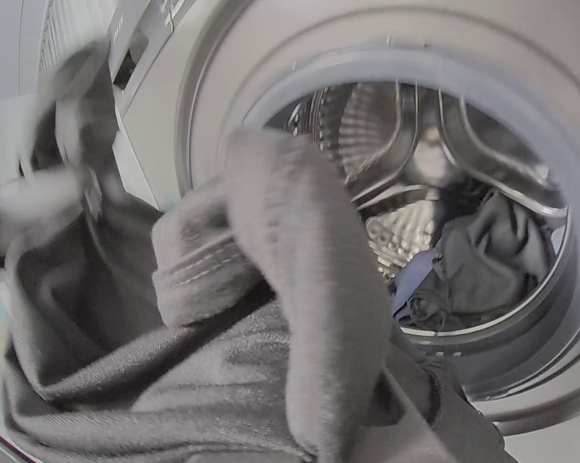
pixel 513,94 range from camera - 9.3cm
direct distance pixel 513,94–pixel 167,13 - 26.9cm
pixel 386,102 depth (from camera) - 39.0cm
pixel 257,75 distance from lens - 18.3cm
pixel 244,59 depth from viewpoint - 18.1cm
pixel 554,133/pixel 167,13 farther from lens - pixel 167,13
pixel 280,70 depth (from camera) - 16.7cm
